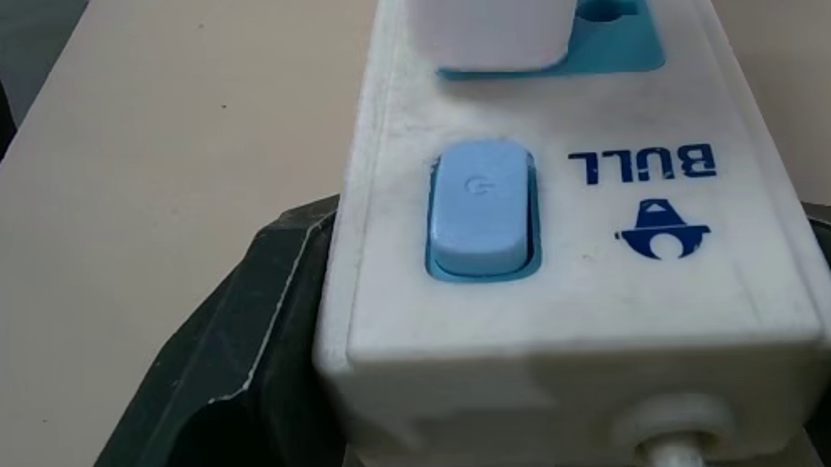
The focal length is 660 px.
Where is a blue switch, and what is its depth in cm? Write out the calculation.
Location: (478, 223)
Endpoints: (431, 209), (530, 209)
Span in pixels = 530 - 431 = 99 px
Physical span: about 1.1 cm
Depth = focal length * physical span / span in pixels = 660 * 1.1 / 99 = 7.3 cm
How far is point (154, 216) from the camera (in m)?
0.117
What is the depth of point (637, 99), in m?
0.087
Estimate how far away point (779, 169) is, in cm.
7.7
